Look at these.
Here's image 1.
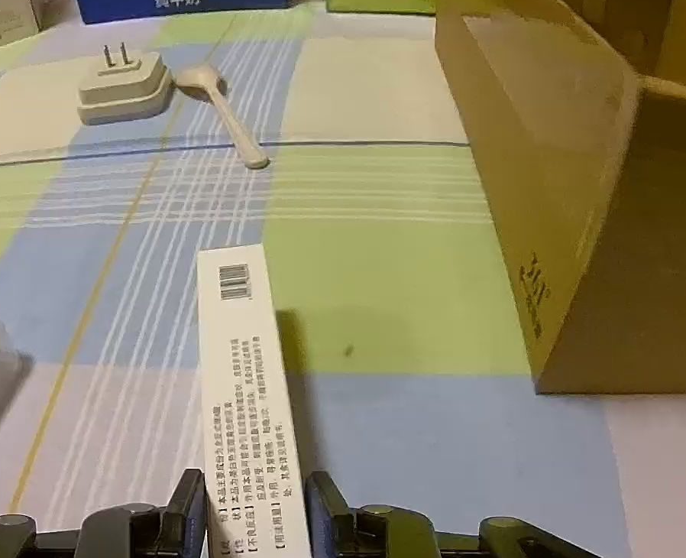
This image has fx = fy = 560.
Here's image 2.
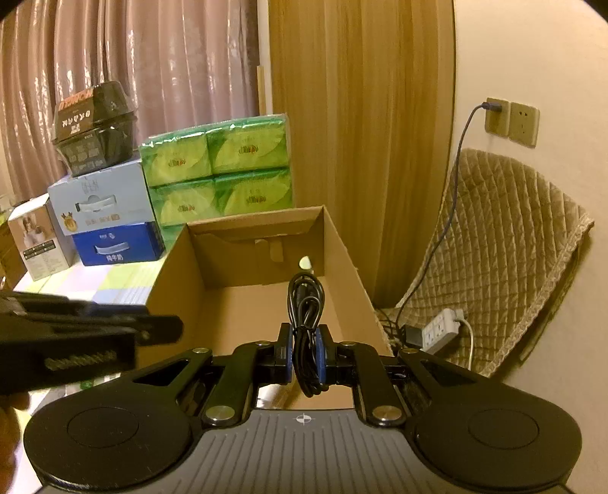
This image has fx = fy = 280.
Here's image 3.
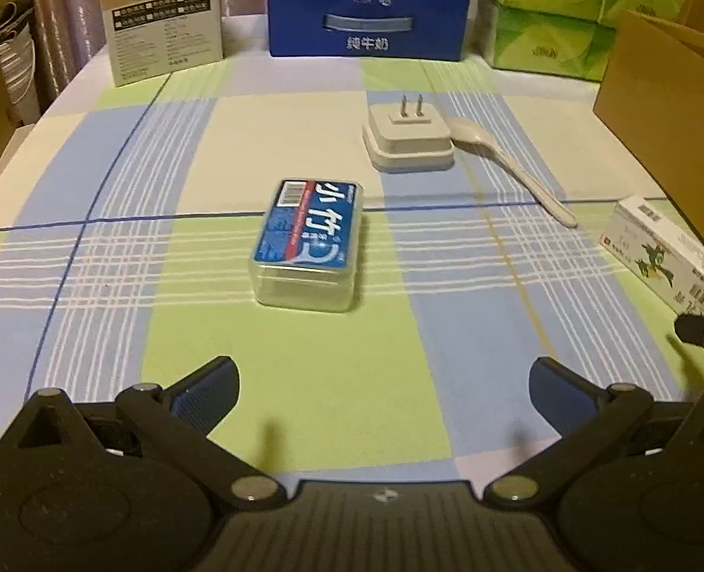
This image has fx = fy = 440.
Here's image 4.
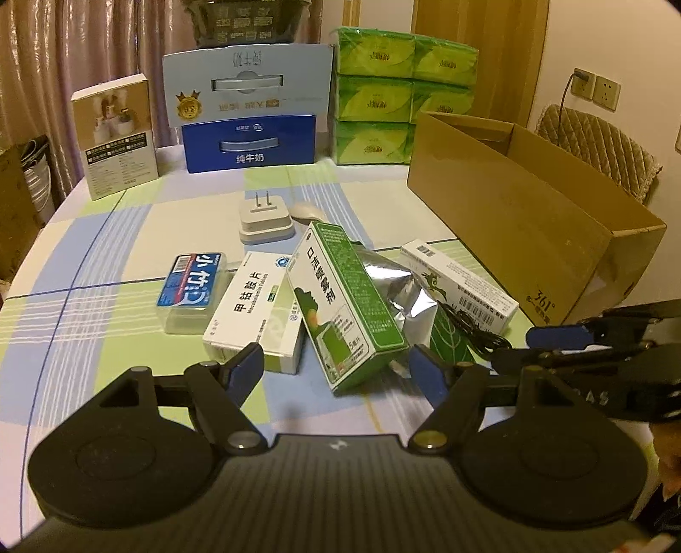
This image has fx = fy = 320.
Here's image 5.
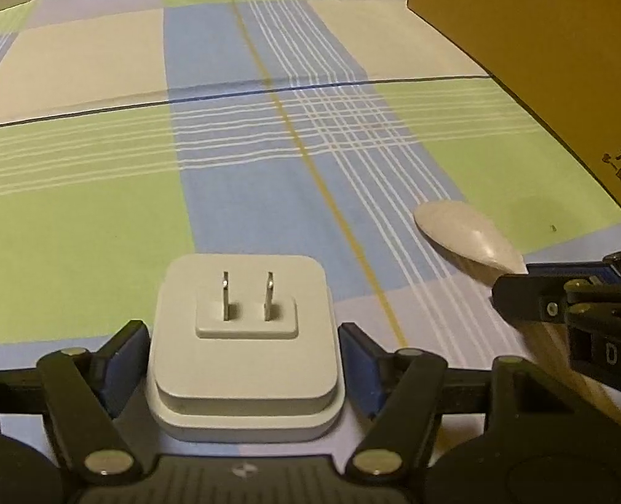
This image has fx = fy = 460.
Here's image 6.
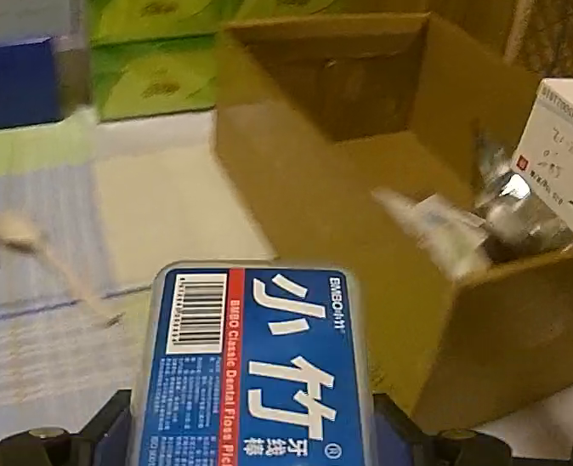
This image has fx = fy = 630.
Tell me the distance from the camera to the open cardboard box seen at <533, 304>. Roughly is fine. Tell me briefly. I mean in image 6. 29 centimetres.
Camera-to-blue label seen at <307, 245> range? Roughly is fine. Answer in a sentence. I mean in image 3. The blue label seen at <307, 245> sits about 23 centimetres away.
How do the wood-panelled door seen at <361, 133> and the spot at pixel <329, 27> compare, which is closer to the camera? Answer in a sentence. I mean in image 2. The spot at pixel <329, 27> sits closer.
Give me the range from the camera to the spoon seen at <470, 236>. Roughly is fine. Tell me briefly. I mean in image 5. 20 centimetres or so.
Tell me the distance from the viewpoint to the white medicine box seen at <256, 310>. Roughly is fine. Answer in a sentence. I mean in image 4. It's 24 centimetres away.
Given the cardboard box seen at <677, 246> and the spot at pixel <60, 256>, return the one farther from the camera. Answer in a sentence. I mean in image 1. The spot at pixel <60, 256> is the more distant one.
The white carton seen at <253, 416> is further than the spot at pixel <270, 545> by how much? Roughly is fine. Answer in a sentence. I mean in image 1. That's about 3 centimetres.
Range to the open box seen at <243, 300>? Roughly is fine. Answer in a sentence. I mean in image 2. I'd say 44 centimetres.
